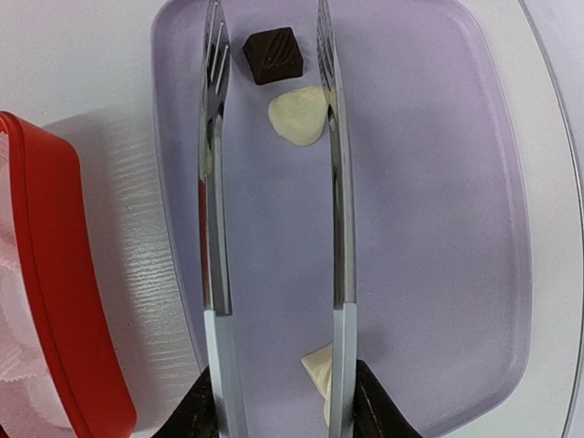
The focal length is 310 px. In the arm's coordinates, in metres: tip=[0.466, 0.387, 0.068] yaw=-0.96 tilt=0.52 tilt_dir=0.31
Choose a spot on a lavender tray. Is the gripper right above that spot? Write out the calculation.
Lavender tray: pixel (438, 182)
Where the gripper would land: (263, 323)
Gap right in the picture ≈ 0.105 m
Gap up in the picture ≈ 0.074 m
Picture right, in the arm's axes = (cos(yaw), sin(yaw)) = (cos(-0.96), sin(-0.96)) = (0.574, -0.819)
Picture up, in the arm's axes = (-sin(yaw), cos(yaw)) = (0.819, 0.574)
Move = gap right · picture right + gap up · picture up = 0.105 · (0.574, -0.819) + 0.074 · (0.819, 0.574) = (0.121, -0.044) m
New position = tip + move = (0.466, 0.387) + (0.121, -0.044) = (0.587, 0.343) m
Distance to move = √(0.121² + (-0.044)²) = 0.129 m
Lined up (within 0.02 m)? 0.129 ≥ 0.02, so no
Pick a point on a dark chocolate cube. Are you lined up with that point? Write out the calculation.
Dark chocolate cube: pixel (273, 55)
Where the gripper would land: (263, 323)
Gap right in the picture ≈ 0.005 m
Gap up in the picture ≈ 0.136 m
Picture right, in the arm's axes = (cos(yaw), sin(yaw)) = (cos(-0.96), sin(-0.96)) = (0.574, -0.819)
Picture up, in the arm's axes = (-sin(yaw), cos(yaw)) = (0.819, 0.574)
Move = gap right · picture right + gap up · picture up = 0.005 · (0.574, -0.819) + 0.136 · (0.819, 0.574) = (0.114, 0.074) m
New position = tip + move = (0.466, 0.387) + (0.114, 0.074) = (0.580, 0.461) m
Distance to move = √(0.114² + 0.074²) = 0.136 m
Lined up (within 0.02 m)? 0.136 ≥ 0.02, so no
